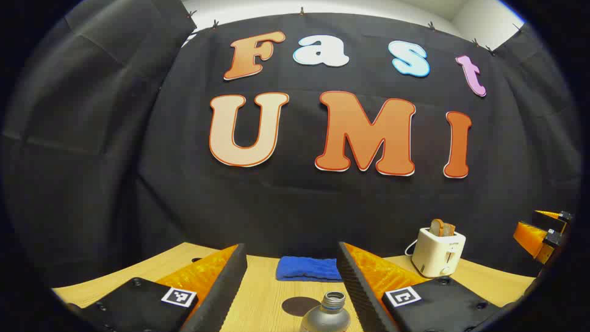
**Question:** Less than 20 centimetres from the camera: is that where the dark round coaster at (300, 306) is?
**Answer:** no

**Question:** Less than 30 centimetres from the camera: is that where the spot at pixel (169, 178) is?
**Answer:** no

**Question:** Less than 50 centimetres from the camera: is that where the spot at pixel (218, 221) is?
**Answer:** no

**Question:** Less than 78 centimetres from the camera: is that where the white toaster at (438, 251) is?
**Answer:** yes

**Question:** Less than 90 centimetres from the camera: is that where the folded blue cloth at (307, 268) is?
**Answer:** yes

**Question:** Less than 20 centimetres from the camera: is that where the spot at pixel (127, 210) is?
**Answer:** no

